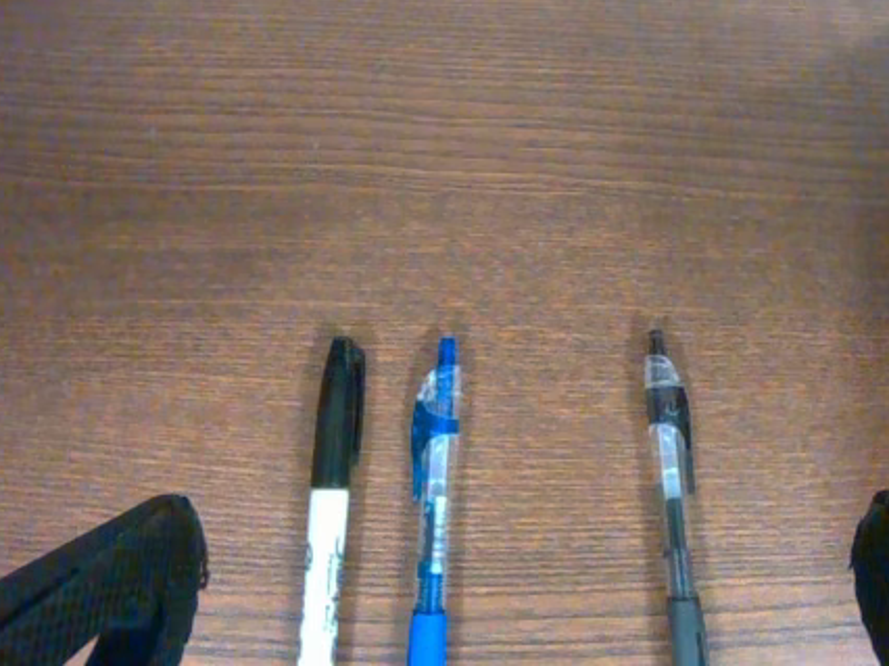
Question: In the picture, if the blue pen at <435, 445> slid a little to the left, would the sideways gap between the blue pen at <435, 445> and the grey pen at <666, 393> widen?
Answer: yes

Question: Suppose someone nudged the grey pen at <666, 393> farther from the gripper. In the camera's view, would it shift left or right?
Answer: right

